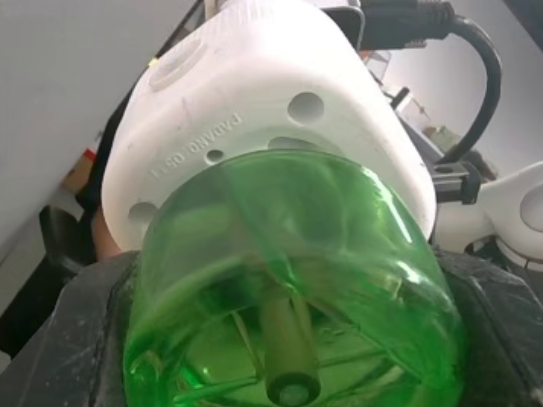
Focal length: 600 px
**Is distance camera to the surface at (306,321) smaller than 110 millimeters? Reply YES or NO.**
YES.

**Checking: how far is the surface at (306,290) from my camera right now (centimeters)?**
About 7.0 centimeters.

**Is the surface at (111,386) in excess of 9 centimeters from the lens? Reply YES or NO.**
NO.

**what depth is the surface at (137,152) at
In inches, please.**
About 4.0 inches.

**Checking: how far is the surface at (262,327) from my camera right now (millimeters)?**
About 73 millimeters.

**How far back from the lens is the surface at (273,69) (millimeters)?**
About 93 millimeters.

